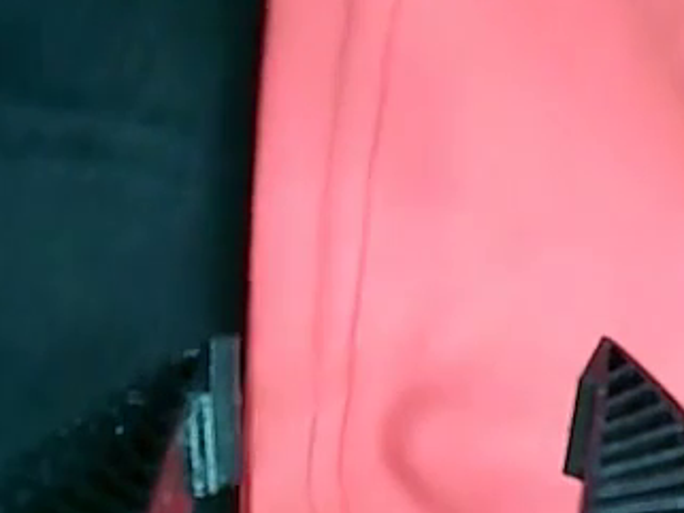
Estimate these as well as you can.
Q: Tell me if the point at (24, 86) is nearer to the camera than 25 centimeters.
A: yep
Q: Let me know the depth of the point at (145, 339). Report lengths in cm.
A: Its depth is about 16.3 centimeters.
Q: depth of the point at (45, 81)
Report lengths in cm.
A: Roughly 14.6 centimeters.
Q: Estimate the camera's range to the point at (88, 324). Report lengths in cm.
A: I'd estimate 16.2 centimeters.
